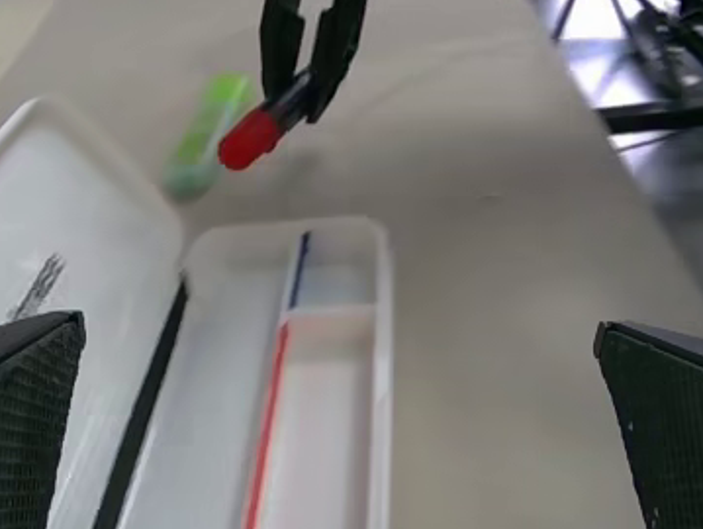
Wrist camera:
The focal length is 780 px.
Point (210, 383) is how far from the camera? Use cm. 28.3
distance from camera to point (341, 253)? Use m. 0.327
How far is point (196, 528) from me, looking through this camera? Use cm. 23.5
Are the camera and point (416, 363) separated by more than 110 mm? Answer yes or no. yes
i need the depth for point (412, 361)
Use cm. 27.6
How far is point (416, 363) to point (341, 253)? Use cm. 7.0
